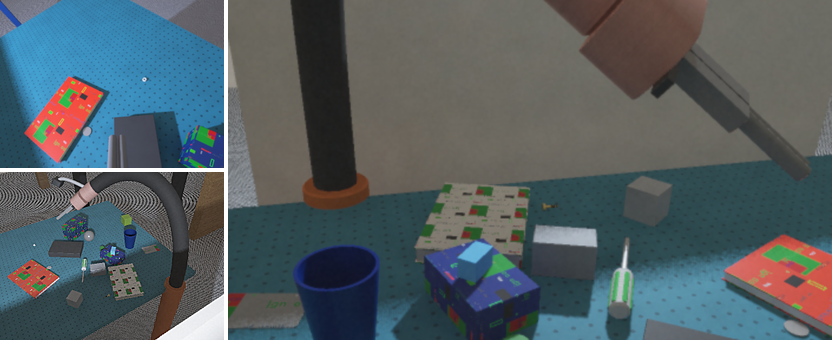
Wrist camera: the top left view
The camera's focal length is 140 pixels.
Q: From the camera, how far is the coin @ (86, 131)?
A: 14.6 in.
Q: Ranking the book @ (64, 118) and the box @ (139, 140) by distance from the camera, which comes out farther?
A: The book.
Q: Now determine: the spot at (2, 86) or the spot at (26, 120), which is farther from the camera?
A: The spot at (2, 86).
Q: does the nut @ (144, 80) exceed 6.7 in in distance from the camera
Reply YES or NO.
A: YES.
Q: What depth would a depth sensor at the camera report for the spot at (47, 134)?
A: 15.0 in.
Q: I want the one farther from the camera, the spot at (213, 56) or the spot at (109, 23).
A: The spot at (109, 23).
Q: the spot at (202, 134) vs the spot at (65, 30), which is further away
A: The spot at (65, 30).
